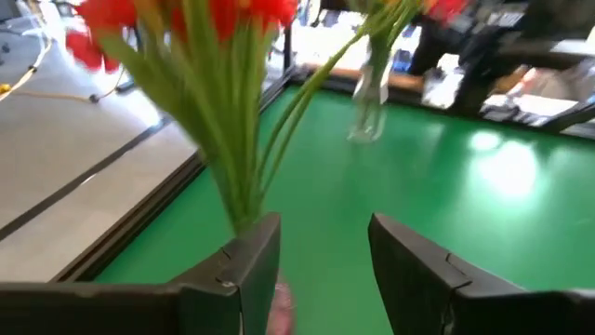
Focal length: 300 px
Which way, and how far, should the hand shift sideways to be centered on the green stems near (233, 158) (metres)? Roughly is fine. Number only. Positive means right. -0.05
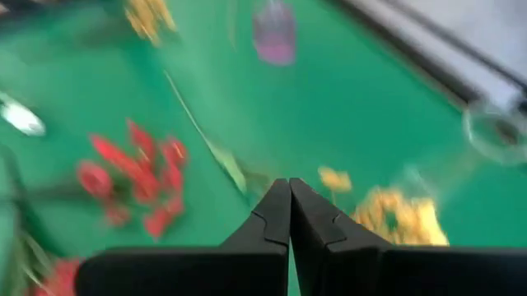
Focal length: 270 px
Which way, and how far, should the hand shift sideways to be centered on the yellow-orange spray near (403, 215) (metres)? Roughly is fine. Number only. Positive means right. 0.15
